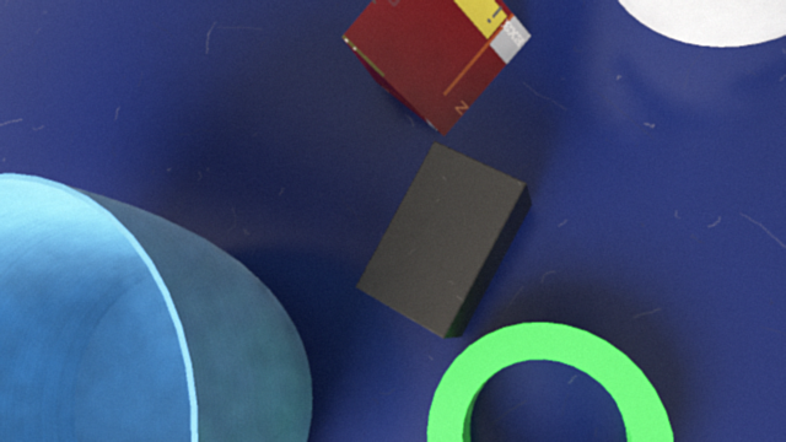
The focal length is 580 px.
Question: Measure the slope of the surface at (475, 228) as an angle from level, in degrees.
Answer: 0 deg

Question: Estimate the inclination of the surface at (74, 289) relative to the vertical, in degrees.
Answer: 15 deg

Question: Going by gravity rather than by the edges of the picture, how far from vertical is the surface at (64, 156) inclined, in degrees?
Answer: 90 deg

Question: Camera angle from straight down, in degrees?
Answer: 19 deg

